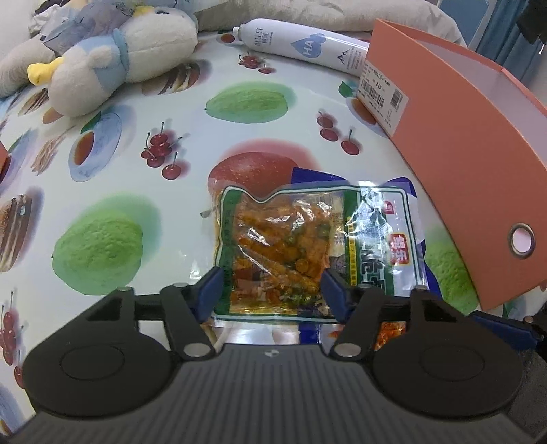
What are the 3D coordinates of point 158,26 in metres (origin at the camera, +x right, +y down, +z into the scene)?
(-0.141, -0.230, 0.228)

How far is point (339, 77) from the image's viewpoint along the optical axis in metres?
0.330

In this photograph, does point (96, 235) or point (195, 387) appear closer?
point (195, 387)

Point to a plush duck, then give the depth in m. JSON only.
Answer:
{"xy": [119, 57], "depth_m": 0.224}

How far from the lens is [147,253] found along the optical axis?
0.170 meters

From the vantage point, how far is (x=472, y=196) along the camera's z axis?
0.537 feet

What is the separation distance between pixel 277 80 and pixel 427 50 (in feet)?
0.646

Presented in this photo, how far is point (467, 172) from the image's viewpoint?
164mm

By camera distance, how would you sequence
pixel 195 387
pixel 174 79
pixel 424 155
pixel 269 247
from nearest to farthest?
pixel 195 387, pixel 269 247, pixel 424 155, pixel 174 79

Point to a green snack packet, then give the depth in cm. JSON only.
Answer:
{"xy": [291, 246], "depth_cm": 16.6}

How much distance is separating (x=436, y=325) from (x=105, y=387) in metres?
0.091

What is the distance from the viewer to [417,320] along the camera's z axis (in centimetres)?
6.8

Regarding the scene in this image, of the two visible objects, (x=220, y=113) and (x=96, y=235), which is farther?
(x=220, y=113)

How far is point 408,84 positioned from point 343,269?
19.3cm

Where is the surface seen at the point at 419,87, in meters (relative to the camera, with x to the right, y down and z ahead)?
(0.139, -0.120, 0.193)

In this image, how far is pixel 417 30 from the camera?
0.224 meters

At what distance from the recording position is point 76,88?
0.199 metres

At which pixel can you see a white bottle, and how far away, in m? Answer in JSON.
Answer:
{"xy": [301, 44], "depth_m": 0.313}

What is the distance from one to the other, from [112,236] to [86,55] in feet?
0.714

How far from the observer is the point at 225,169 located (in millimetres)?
220
